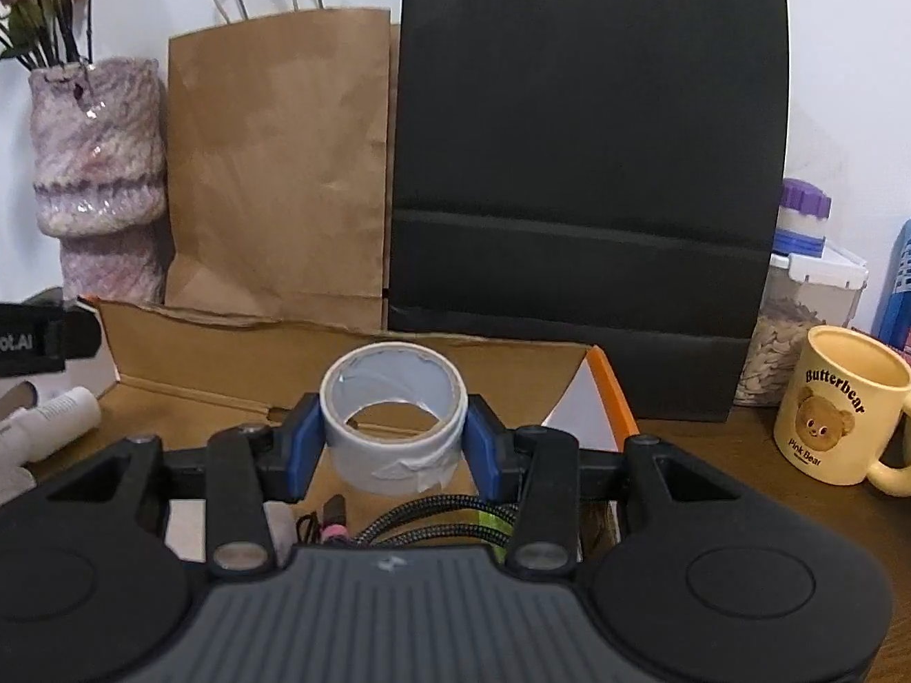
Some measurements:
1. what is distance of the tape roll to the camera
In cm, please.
Approximately 15.5 cm
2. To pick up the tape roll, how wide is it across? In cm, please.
Approximately 3.6 cm
